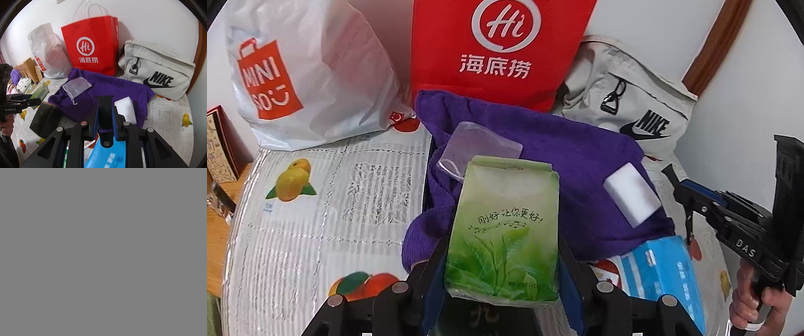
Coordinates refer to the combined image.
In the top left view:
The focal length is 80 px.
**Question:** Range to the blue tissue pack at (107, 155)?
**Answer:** ~0.117 meters

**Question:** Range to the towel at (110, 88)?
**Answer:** ~0.320 meters

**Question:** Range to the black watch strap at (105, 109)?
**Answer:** ~0.114 meters

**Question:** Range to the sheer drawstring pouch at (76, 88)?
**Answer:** ~0.313 meters

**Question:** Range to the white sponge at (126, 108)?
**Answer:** ~0.202 meters

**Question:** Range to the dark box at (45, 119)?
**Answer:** ~0.175 meters

